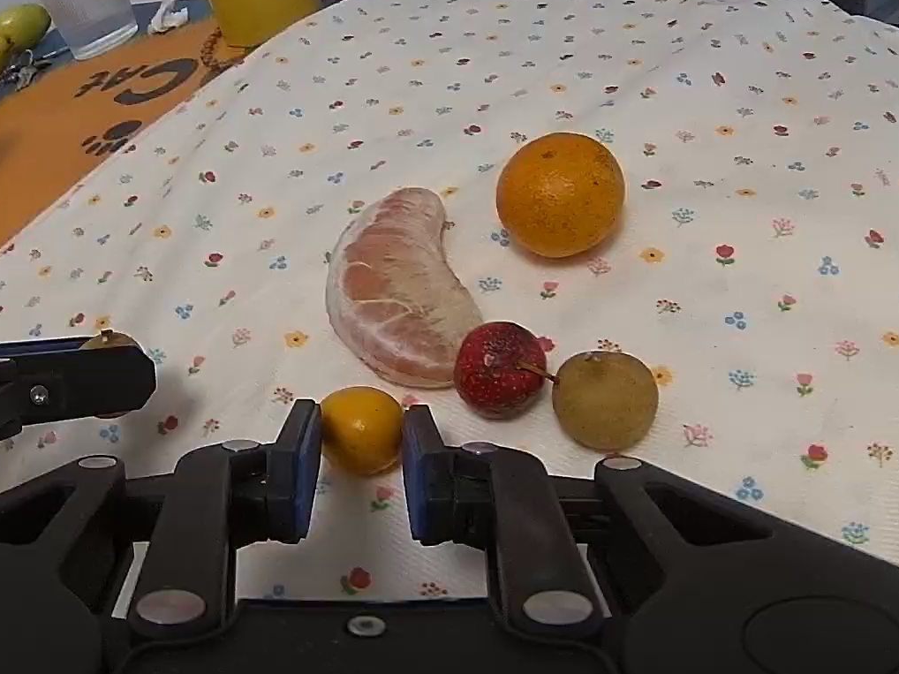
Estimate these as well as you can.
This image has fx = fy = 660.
- Putting the peeled pomelo segment into the spot the brown fruit at pixel (604, 399) currently occupies means moving it which way in the image, left or right?
- right
- Is it untrue that the peeled pomelo segment is not left of the brown fruit at pixel (604, 399)?
- yes
